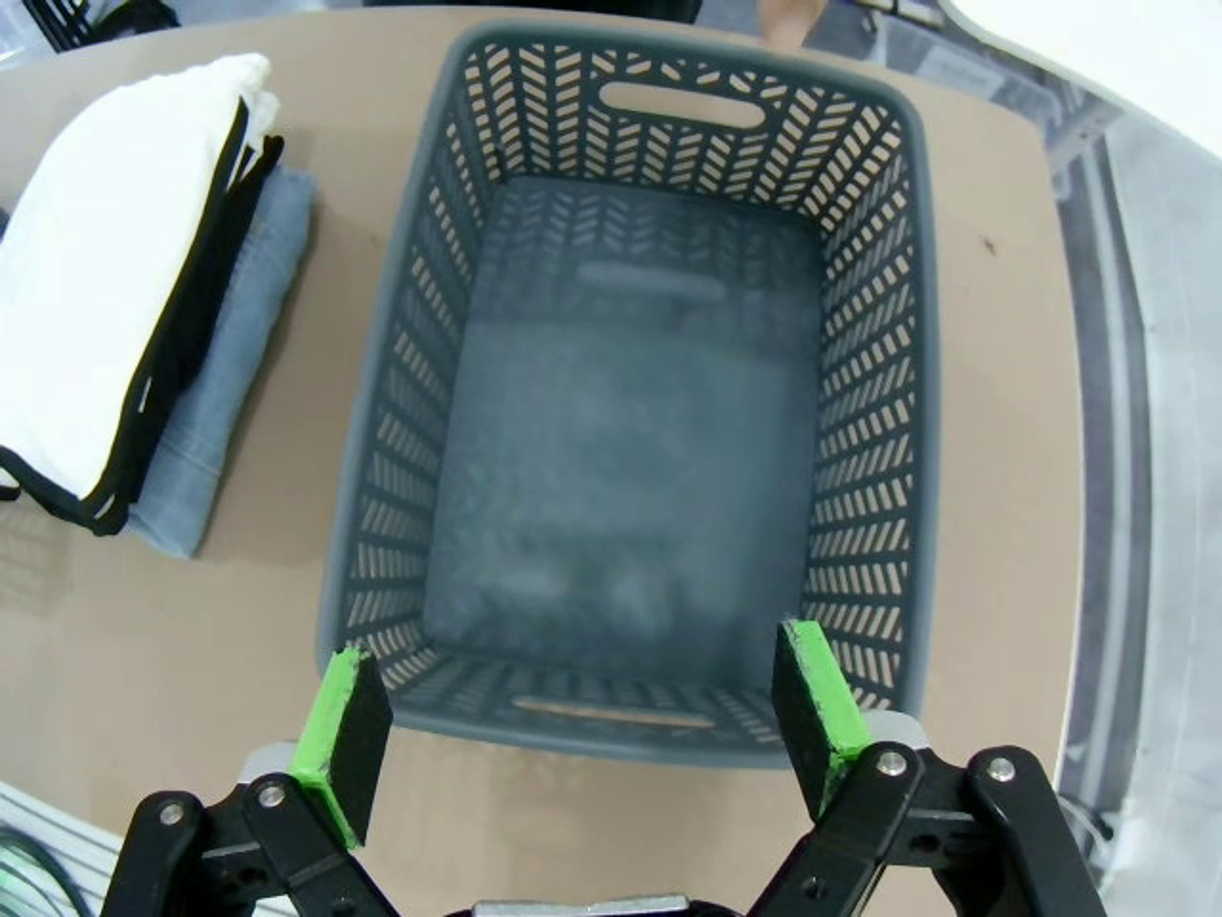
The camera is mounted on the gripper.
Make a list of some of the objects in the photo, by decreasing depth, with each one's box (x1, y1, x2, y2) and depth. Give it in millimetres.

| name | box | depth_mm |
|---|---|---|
| gray plastic basket | [319, 23, 938, 766] | 375 |
| folded blue jeans | [126, 166, 317, 558] | 320 |
| folded white shirt | [0, 53, 279, 501] | 263 |

